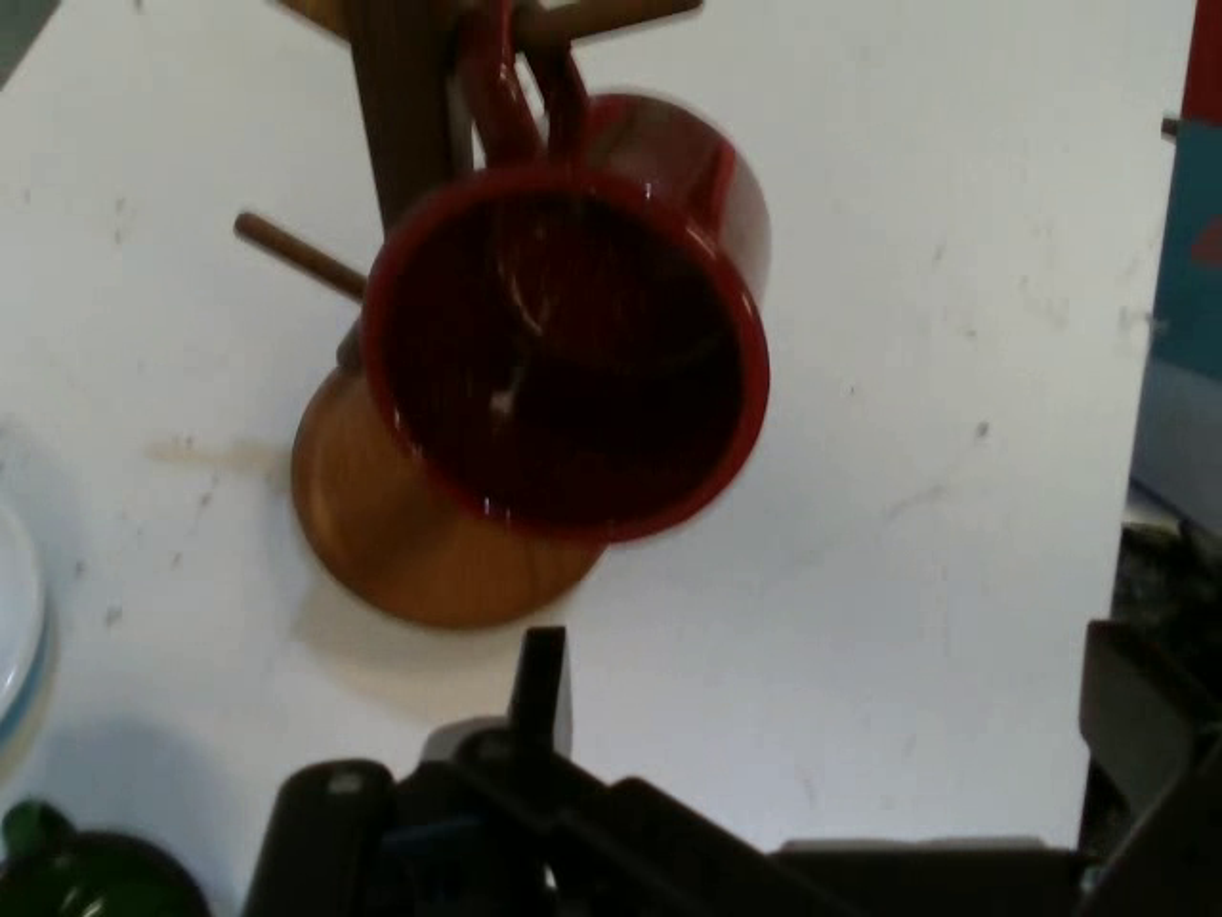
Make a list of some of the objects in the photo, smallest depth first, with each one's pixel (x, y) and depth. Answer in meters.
1. red mug: [568, 339]; 0.351 m
2. green mug: [50, 868]; 0.403 m
3. white plate: [21, 585]; 0.469 m

